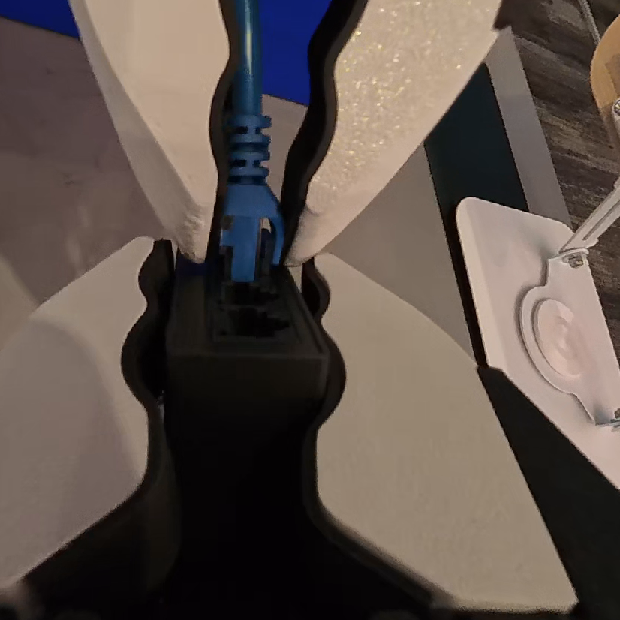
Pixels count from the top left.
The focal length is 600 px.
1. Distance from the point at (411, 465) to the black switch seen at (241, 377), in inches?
It's about 1.0 inches.
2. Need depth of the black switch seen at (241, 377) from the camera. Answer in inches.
It's roughly 3.3 inches from the lens.
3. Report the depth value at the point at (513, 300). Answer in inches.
Roughly 19.1 inches.
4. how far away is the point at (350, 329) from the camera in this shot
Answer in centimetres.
The point at (350, 329) sits about 10.2 centimetres away.
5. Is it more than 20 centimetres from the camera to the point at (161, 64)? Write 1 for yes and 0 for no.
0
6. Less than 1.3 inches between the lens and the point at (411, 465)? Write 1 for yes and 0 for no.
0
